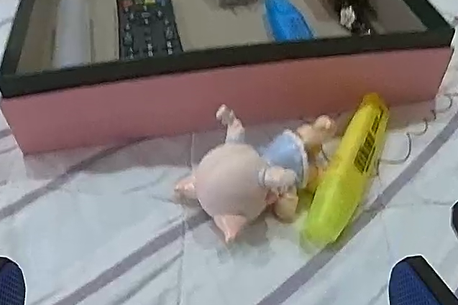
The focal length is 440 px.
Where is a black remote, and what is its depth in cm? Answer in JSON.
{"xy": [147, 14], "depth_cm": 32.3}
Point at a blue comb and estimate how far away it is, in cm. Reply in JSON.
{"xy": [287, 18], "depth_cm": 31.6}
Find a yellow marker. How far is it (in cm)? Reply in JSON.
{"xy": [347, 181], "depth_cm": 22.0}
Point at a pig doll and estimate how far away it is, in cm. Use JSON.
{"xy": [250, 174], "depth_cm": 20.9}
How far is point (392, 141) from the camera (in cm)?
25.8
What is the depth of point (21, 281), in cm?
10.4
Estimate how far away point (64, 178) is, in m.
0.246
